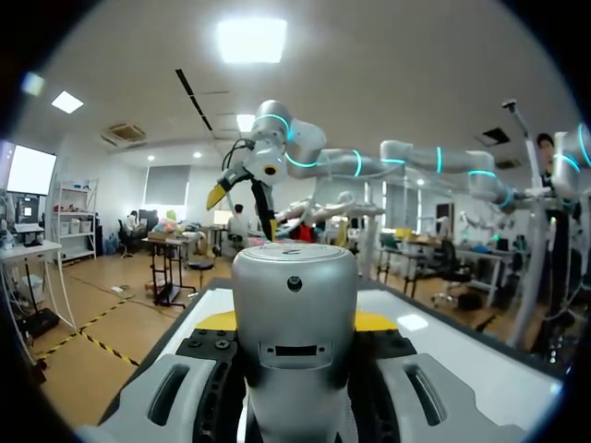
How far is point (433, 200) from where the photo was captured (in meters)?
4.608

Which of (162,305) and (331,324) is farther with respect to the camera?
(162,305)

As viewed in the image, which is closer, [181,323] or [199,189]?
[181,323]

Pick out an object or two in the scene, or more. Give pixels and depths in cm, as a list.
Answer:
- inspection probe (293, 341): 6.4 cm

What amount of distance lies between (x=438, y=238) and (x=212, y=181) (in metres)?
5.842

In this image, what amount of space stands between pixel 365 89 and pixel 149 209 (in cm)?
541.2

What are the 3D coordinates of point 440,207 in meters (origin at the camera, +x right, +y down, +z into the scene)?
(3.988, -0.600, 4.486)

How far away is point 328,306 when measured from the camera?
0.067 m

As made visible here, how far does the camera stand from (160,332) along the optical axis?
46.94 inches

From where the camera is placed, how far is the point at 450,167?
55.5 cm

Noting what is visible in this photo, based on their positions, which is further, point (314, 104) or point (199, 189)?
point (199, 189)

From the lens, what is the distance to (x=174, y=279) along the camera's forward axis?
247.4cm

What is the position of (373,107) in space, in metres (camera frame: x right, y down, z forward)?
(1.019, -1.680, 2.203)

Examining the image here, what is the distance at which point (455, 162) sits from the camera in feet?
1.745

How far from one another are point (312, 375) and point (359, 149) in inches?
170.29

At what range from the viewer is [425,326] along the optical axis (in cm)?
35.3

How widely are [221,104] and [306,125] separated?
260.7 centimetres

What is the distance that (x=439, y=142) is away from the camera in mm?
2699
